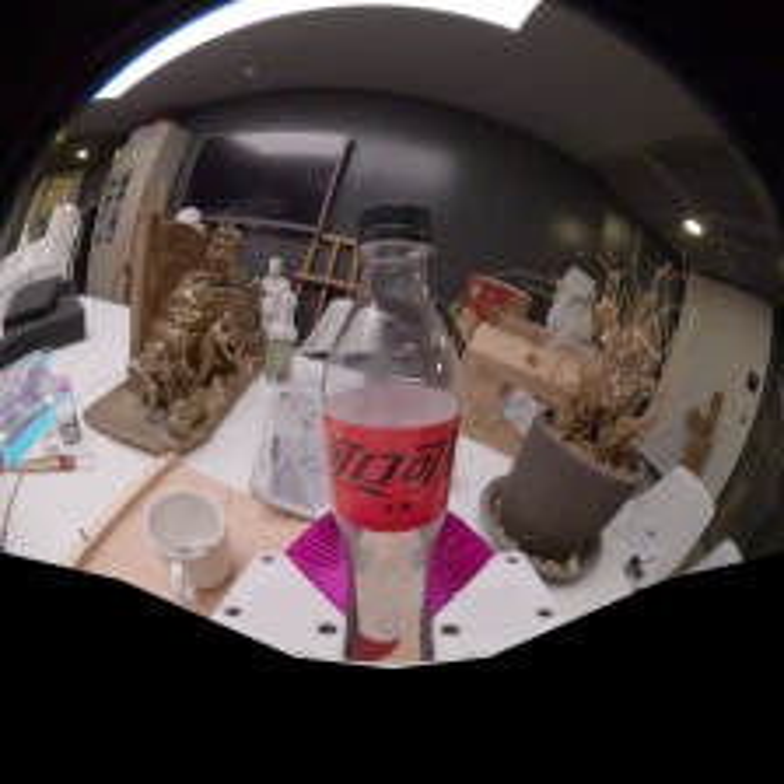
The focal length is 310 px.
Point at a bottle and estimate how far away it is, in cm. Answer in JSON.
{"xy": [390, 386], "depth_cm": 8.9}
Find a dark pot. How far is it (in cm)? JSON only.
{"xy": [558, 502], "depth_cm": 35.7}
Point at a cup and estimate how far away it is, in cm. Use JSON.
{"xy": [187, 526], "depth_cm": 26.5}
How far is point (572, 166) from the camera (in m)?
1.744
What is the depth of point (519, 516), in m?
0.413
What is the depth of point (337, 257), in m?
2.153
